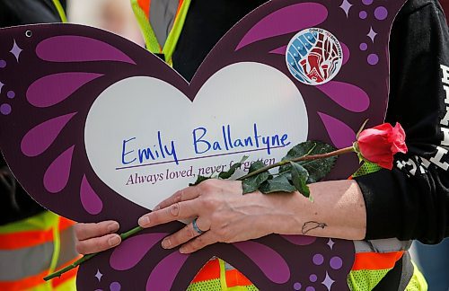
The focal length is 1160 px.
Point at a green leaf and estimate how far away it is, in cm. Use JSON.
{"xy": [312, 165], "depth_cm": 142.5}
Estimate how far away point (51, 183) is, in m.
1.424
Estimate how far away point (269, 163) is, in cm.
143.2
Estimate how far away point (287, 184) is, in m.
1.401
